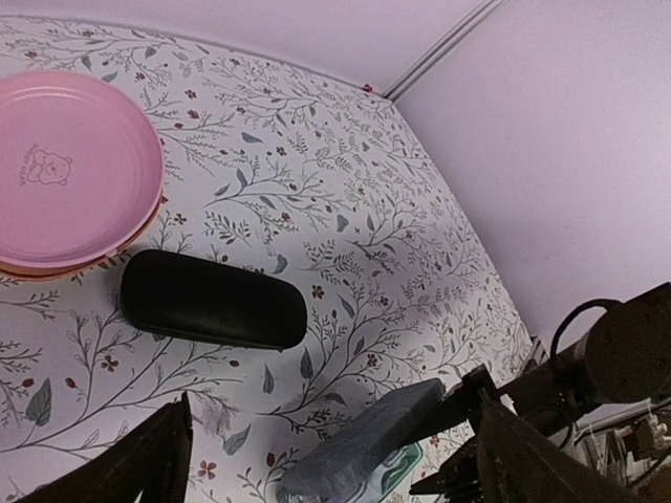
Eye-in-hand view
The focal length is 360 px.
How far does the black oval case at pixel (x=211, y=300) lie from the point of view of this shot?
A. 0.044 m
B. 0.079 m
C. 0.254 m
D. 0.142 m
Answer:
C.
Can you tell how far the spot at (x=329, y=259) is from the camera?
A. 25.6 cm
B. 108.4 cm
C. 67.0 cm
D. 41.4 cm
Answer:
D.
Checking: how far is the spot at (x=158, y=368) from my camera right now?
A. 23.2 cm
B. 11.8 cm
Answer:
A.
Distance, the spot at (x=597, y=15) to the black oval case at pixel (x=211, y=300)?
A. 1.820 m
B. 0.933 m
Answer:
B.
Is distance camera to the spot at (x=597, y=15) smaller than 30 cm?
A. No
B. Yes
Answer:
A.
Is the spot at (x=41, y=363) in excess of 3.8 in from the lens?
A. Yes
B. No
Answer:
A.
